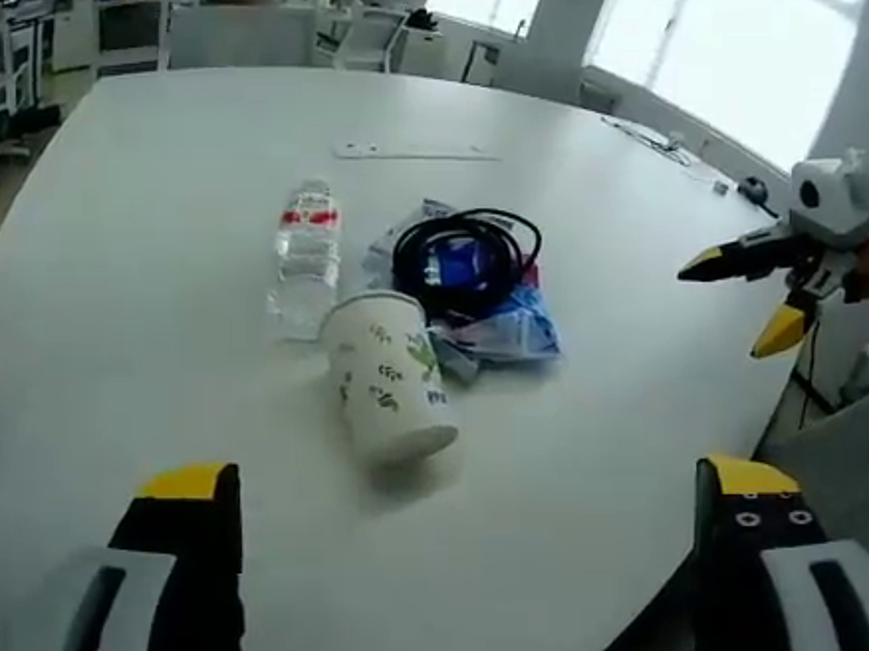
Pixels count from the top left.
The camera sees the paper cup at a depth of 0.205 m.
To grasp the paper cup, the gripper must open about 0.054 m.
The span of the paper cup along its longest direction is 0.093 m.
